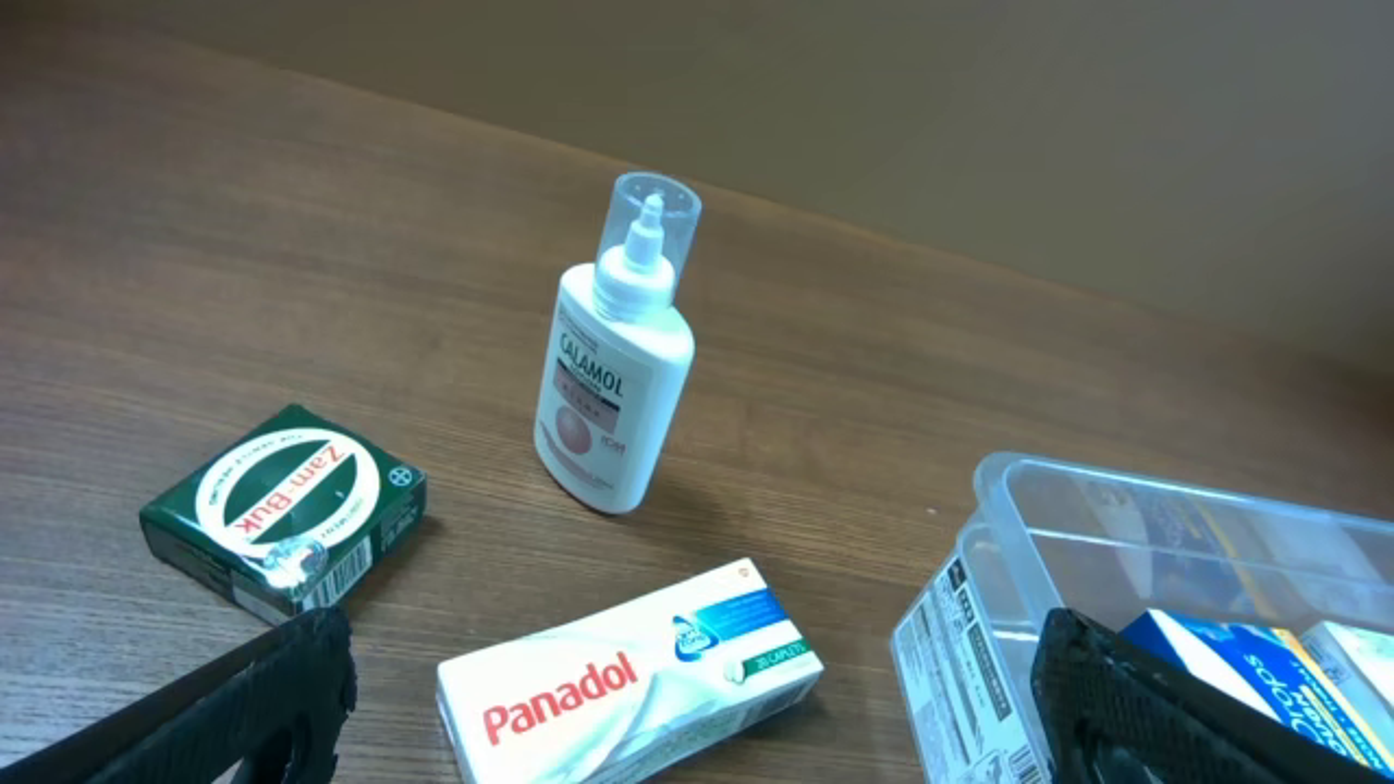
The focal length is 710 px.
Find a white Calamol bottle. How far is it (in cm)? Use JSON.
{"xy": [610, 358], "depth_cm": 25.4}
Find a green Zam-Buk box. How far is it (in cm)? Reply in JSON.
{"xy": [286, 506], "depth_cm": 23.6}
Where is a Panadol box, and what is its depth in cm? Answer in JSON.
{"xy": [628, 680], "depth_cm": 21.9}
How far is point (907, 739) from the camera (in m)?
0.265
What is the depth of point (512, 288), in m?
0.413
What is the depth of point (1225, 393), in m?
0.591
